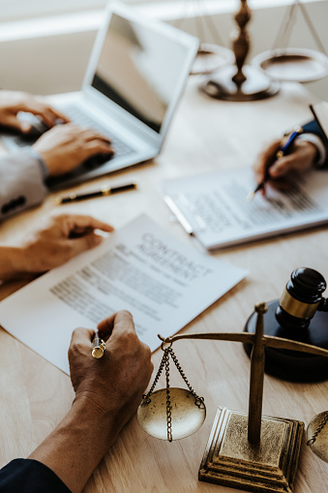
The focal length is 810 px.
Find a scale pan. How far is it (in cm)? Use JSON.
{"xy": [179, 414], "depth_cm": 88.5}
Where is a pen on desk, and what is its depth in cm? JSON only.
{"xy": [95, 194], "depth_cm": 131.7}
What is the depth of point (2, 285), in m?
1.145
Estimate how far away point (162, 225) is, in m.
1.238
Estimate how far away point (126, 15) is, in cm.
150.0
